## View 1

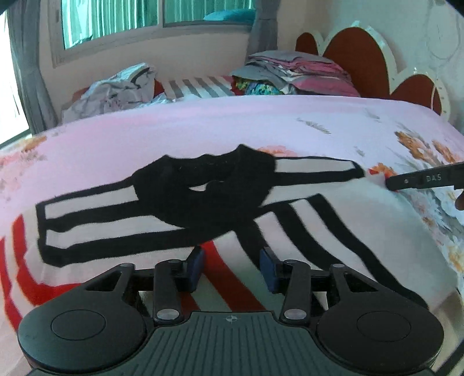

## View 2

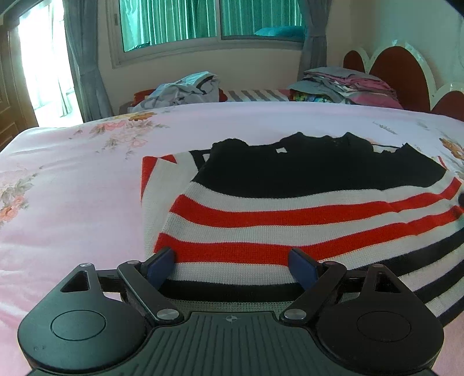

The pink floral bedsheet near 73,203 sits 203 mm from the camera.
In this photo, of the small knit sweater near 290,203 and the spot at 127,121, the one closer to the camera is the small knit sweater near 290,203.
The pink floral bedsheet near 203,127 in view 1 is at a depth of 303 mm.
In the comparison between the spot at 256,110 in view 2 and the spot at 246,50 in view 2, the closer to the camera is the spot at 256,110 in view 2.
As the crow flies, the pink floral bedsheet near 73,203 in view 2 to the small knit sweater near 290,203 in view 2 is 239 mm.
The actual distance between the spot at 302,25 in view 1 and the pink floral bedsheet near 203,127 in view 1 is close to 1880 mm.
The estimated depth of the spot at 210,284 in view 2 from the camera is 132 mm.
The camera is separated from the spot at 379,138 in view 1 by 335 mm.
